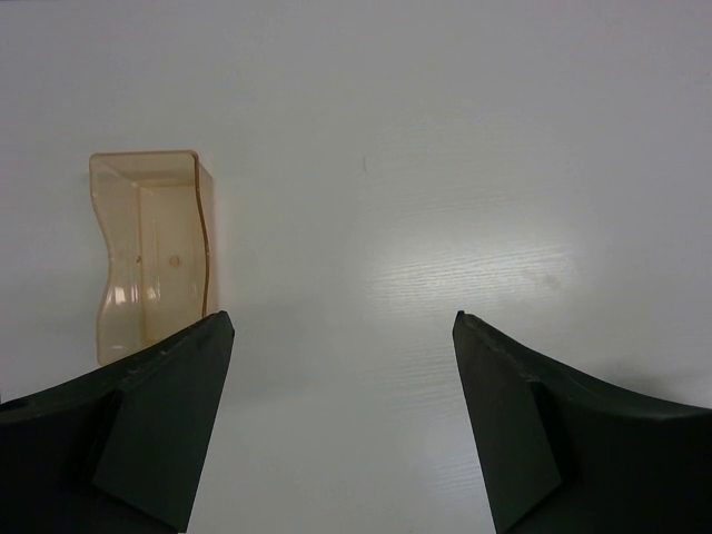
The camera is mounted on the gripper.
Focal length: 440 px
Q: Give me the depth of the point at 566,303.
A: Approximately 42.0 cm
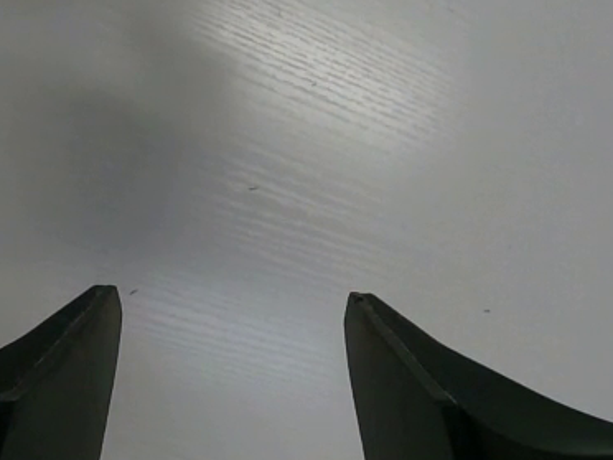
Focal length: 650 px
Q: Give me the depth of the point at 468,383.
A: Approximately 9.3 cm
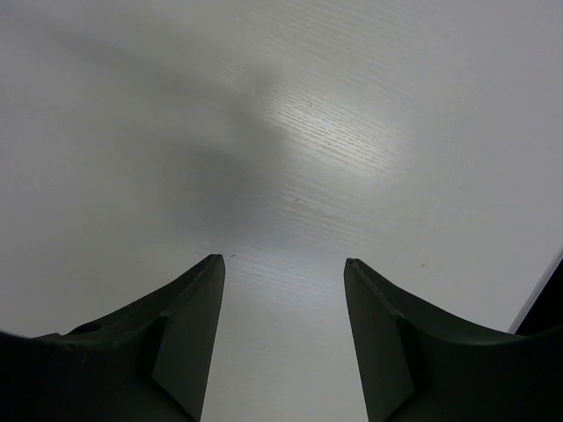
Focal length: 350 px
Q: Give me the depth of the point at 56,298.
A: Approximately 27.1 cm
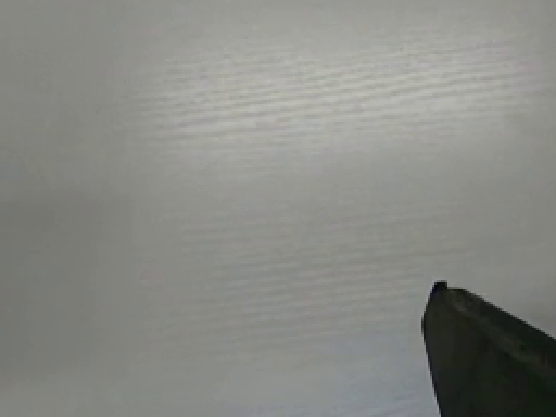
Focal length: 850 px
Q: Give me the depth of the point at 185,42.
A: Approximately 32.8 cm
